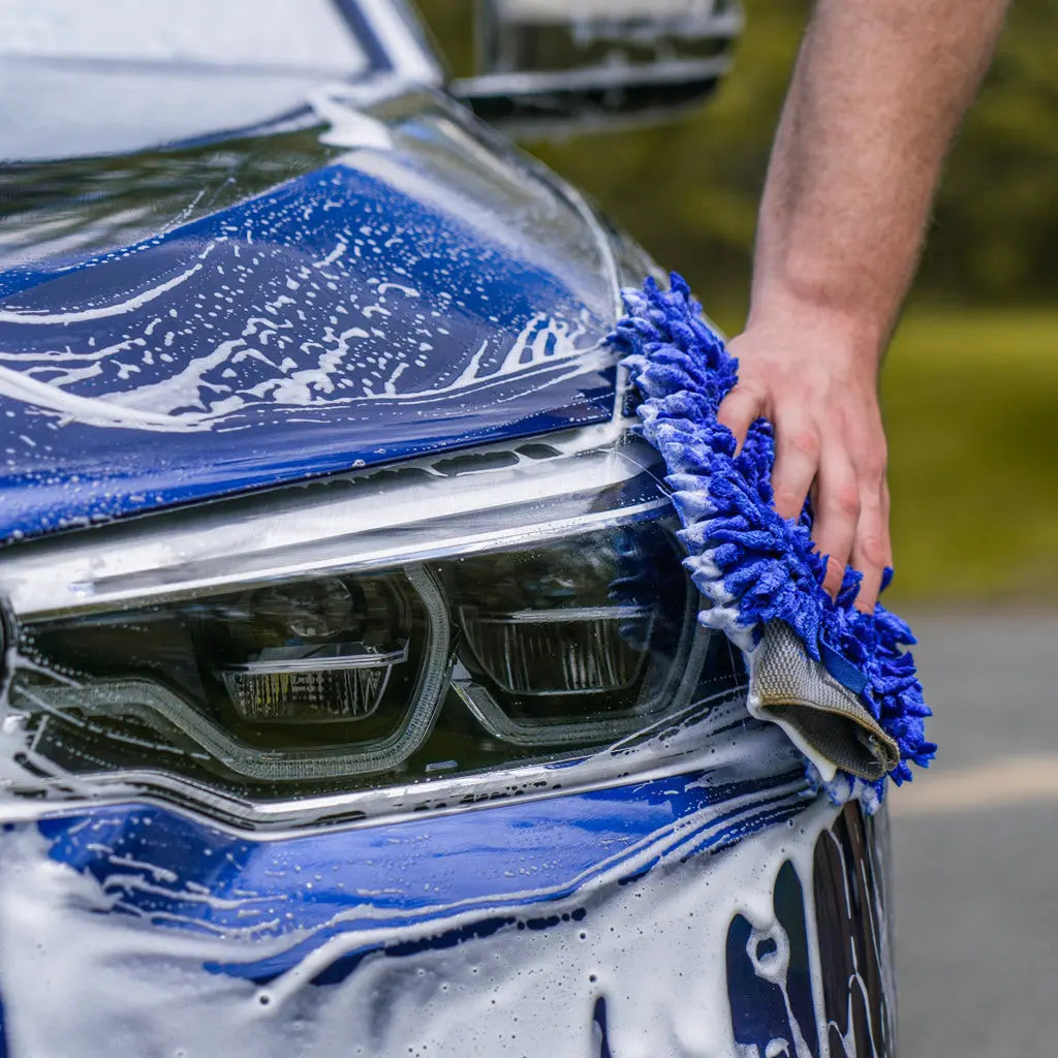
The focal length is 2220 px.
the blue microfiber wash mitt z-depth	0.973 m
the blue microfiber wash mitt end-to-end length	0.250 m
